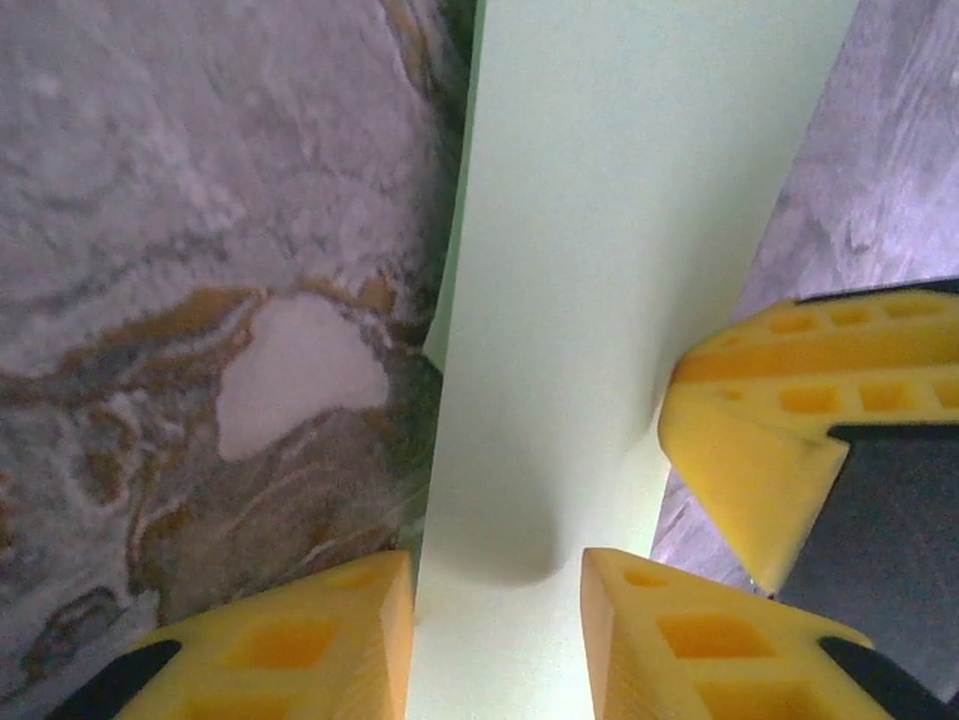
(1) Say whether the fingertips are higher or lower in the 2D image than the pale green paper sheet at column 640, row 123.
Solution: lower
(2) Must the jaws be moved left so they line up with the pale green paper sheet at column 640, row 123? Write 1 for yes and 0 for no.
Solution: 0
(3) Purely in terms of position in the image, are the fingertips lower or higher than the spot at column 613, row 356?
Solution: lower
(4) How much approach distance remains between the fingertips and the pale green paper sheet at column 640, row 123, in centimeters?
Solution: 2.6 cm
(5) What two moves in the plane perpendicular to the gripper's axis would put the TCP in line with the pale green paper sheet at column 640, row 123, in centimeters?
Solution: right: 2.1 cm, up: 6.6 cm
